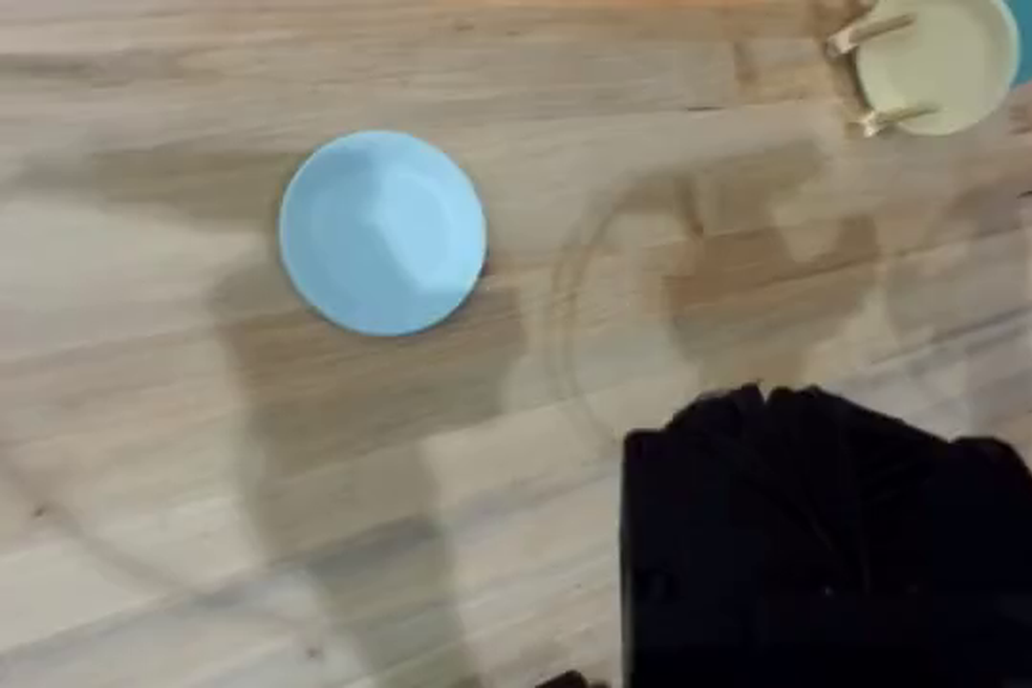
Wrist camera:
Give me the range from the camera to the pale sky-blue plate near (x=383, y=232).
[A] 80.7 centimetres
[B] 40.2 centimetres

B

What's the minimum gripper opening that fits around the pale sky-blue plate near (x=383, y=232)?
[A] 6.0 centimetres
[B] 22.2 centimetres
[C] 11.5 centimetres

C

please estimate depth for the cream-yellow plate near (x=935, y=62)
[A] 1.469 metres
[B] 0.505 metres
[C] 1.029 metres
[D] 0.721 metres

B

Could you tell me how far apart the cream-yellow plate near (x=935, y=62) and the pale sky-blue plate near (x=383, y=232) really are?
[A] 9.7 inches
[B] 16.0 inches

B

